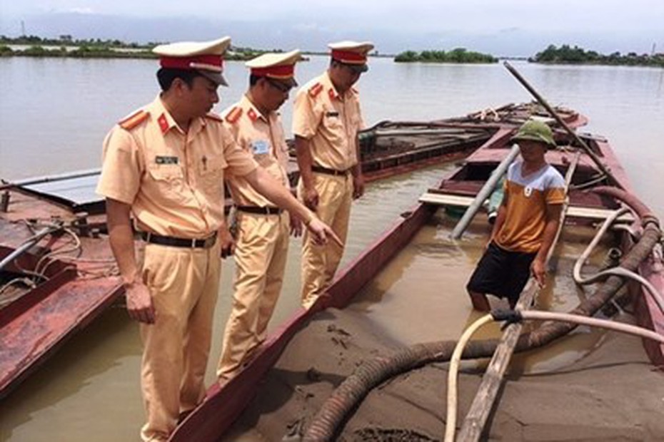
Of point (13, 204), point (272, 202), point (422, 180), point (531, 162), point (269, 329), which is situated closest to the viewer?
point (272, 202)

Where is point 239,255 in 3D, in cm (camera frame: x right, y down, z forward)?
(-50, 19, 335)

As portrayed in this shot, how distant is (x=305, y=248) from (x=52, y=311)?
173 cm

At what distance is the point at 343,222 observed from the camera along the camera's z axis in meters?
4.57

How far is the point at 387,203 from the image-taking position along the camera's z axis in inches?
372

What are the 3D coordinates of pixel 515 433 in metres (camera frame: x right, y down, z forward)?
(0.84, 0.97, 2.84)

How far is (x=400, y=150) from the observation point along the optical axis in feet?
39.0

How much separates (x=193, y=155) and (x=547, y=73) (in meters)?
68.2

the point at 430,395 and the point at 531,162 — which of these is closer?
the point at 430,395

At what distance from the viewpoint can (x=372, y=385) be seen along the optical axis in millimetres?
3029

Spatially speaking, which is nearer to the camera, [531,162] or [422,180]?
[531,162]

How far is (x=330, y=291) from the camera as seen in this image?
13.9 feet

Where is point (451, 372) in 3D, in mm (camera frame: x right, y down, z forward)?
(528, 670, 2744)

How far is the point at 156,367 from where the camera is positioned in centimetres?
262

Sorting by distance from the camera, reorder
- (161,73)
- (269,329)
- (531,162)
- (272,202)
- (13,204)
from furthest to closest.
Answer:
(13,204), (269,329), (531,162), (272,202), (161,73)

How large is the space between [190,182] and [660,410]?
240 cm

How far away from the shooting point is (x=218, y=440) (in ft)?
9.62

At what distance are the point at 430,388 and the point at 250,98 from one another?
1.82 metres

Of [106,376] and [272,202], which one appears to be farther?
[106,376]

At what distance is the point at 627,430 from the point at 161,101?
2.49 metres

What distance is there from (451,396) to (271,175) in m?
1.48

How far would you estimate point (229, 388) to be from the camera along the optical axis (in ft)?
9.77

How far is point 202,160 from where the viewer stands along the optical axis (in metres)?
2.63
